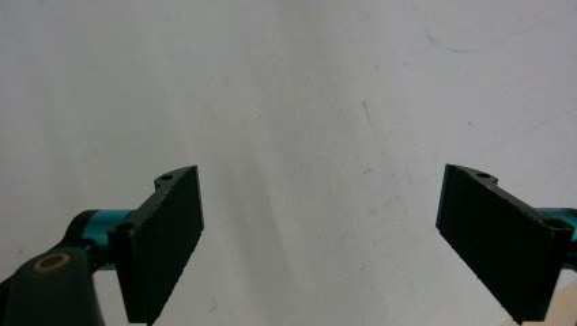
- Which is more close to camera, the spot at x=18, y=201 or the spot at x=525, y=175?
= spot at x=18, y=201
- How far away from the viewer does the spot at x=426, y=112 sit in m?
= 0.210
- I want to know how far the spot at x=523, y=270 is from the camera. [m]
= 0.068
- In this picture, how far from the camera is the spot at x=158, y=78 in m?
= 0.176
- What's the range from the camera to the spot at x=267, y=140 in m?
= 0.188
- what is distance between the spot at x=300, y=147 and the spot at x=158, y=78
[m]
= 0.096
